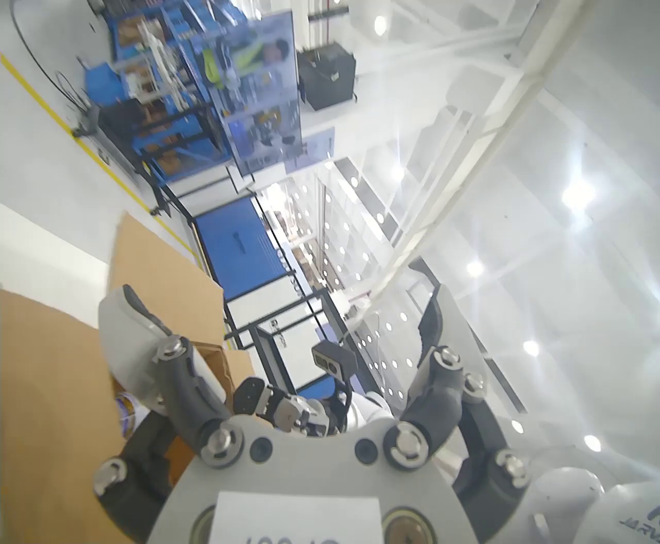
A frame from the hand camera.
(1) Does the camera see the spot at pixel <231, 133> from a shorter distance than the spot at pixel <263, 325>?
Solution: yes
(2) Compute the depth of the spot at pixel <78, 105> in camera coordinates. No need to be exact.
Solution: about 1.8 metres
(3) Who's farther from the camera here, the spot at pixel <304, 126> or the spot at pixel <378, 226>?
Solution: the spot at pixel <378, 226>
